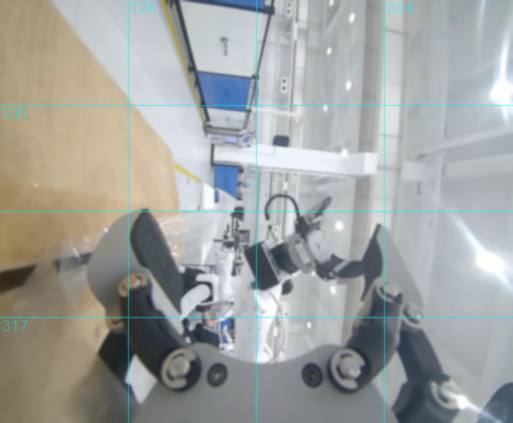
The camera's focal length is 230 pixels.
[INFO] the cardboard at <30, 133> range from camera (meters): 0.08
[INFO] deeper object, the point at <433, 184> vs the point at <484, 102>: point at <433, 184>
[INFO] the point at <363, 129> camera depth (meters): 5.52
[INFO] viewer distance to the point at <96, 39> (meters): 1.27
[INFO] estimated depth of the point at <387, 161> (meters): 5.00
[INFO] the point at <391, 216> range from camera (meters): 5.23
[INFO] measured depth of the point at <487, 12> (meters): 3.02
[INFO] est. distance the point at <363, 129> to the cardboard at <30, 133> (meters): 6.43
